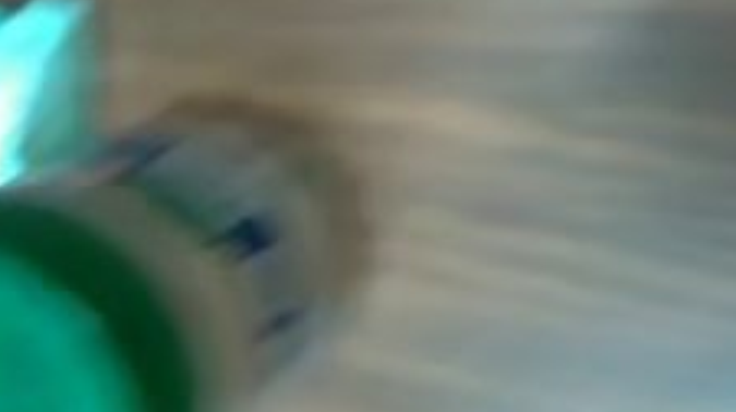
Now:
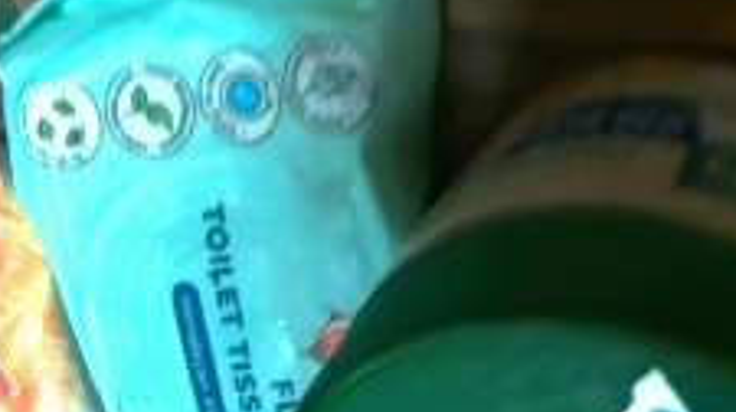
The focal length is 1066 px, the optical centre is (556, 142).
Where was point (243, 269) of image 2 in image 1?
out of view
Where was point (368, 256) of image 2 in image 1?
hidden
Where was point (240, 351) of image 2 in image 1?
out of view
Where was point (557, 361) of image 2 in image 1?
out of view
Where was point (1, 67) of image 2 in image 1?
out of view
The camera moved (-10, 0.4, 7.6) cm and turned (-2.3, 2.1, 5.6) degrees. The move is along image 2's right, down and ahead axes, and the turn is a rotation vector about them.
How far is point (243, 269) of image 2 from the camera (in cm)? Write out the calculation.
Match in image 1: out of view, so can't triangulate
Estimated depth: about 16.1 cm
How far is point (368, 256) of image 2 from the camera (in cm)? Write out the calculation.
Match in image 1: hidden, so can't triangulate
Estimated depth: about 15.6 cm
